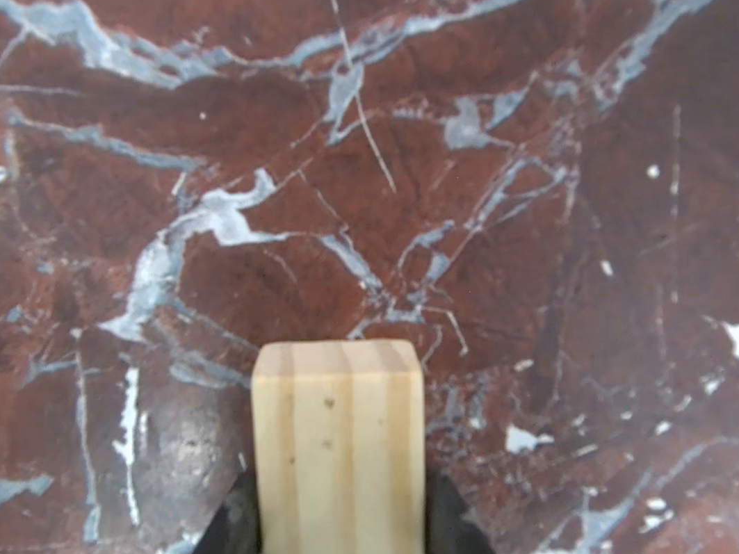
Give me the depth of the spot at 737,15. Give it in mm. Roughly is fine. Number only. 85
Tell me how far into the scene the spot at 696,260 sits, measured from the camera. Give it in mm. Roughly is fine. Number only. 96
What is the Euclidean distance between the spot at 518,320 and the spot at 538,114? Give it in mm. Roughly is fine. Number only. 37
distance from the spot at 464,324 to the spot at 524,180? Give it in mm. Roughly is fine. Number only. 28
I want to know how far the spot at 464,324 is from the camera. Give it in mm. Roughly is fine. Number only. 95
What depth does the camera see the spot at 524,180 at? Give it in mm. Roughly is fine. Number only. 89
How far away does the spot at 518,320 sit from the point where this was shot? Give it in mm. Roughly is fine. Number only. 96
